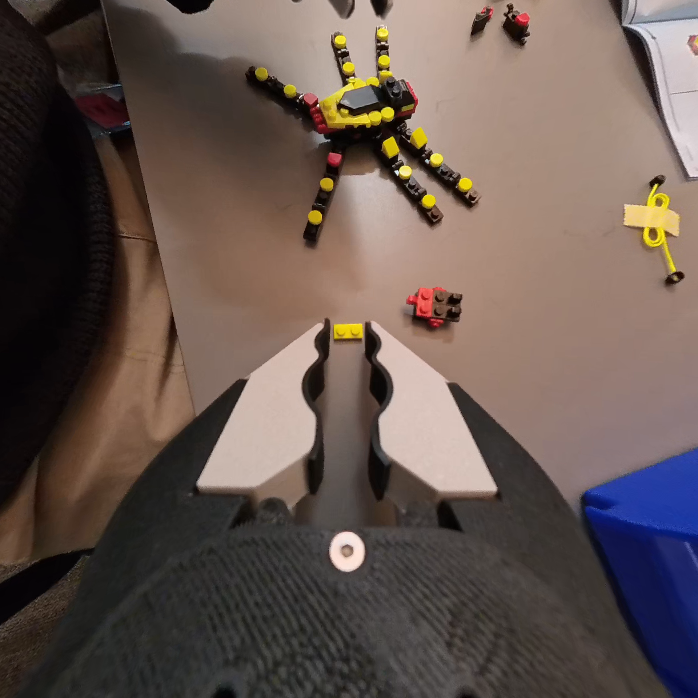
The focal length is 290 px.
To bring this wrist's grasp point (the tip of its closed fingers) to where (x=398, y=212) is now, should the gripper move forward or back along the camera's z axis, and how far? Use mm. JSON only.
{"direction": "forward", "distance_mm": 30}

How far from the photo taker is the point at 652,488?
13.0 centimetres

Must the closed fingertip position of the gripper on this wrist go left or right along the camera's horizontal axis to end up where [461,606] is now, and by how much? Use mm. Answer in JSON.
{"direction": "right", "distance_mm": 17}

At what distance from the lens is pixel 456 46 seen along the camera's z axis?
21.1 centimetres

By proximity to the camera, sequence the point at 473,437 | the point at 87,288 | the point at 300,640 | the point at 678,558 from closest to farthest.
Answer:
the point at 300,640, the point at 473,437, the point at 678,558, the point at 87,288

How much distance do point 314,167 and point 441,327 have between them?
130 millimetres

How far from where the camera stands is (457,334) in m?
0.168

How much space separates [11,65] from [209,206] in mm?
109

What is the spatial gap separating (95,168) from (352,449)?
0.817 feet

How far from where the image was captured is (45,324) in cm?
16.7

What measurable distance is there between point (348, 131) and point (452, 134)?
0.231 ft

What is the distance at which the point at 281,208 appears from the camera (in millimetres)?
181

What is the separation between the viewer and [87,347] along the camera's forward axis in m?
0.184

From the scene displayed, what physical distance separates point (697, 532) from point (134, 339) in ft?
0.951

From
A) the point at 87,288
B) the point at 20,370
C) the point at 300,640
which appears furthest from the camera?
the point at 87,288

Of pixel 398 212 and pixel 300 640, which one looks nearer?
pixel 300 640

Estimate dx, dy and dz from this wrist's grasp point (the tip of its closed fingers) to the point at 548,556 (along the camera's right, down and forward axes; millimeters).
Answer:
(36, 52, -100)

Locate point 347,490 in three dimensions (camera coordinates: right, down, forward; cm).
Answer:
(-0.1, 7.2, 14.9)

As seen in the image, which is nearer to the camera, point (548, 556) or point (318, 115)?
point (548, 556)

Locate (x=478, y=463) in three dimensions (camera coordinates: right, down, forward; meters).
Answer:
(0.030, 0.027, 0.069)

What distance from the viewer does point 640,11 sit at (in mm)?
213

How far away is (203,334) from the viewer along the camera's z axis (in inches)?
6.45

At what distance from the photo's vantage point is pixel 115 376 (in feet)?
0.664

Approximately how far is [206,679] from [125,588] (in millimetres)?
22

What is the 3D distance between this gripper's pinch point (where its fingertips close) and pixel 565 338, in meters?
0.127

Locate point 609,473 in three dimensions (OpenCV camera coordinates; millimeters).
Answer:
(137, 66, 154)

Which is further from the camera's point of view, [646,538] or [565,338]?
[565,338]
